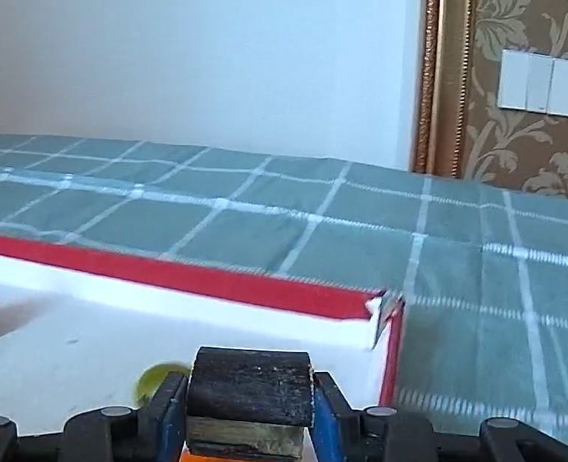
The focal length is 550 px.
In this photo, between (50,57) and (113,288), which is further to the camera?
(50,57)

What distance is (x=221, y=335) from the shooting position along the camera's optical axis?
12.18 inches

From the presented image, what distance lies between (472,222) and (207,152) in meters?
0.324

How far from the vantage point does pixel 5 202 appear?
1.641ft

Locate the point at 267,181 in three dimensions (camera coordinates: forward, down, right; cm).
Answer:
(56.6, -5.1, -1.7)

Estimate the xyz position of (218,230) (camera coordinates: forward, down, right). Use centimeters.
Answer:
(45.6, -0.1, -5.4)

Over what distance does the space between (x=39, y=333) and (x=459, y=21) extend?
68.3cm

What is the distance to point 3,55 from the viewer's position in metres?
0.843

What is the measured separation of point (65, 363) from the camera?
278mm

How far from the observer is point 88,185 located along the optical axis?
538mm

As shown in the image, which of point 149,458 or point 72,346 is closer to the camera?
point 149,458

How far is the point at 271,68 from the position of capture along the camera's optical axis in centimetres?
85.4

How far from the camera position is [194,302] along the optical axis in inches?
12.59

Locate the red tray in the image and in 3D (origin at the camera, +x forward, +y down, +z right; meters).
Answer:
(164, 271), at (0.323, 0.024, -0.070)

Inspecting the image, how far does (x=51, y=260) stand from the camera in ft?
1.113

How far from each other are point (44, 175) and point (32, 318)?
28.6 cm

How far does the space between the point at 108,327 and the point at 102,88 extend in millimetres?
661

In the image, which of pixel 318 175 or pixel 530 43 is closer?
pixel 318 175
